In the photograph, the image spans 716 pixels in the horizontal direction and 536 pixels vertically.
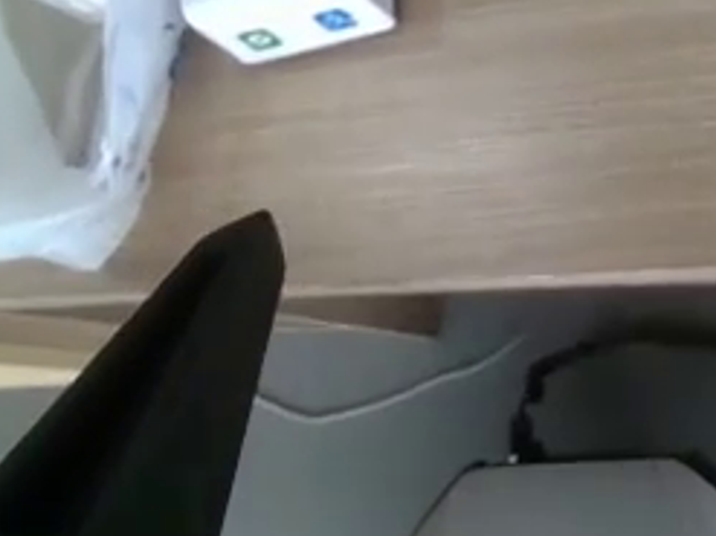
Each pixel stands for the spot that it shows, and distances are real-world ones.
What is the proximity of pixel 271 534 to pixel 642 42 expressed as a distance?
1.047 meters

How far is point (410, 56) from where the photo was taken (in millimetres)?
499

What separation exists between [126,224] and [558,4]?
0.269 m

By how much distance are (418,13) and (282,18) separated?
0.069 m

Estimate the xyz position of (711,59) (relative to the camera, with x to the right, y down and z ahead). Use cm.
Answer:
(16.2, -9.7, 41.5)

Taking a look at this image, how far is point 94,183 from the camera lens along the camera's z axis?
1.783 ft

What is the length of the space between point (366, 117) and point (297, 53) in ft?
0.198

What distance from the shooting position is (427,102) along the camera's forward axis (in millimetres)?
488

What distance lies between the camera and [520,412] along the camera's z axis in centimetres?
115.3

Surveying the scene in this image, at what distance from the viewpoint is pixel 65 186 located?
0.536 m

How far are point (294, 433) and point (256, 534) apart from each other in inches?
5.89

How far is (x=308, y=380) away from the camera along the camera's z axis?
4.379 feet

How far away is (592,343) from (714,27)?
754 mm

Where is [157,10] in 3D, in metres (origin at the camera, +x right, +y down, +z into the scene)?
(-0.097, -0.132, 0.519)

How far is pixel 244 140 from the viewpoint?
0.542 m

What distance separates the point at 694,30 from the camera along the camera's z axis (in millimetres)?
422

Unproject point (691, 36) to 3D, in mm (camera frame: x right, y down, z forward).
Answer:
(154, -109, 422)

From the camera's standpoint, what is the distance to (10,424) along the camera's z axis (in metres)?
1.628
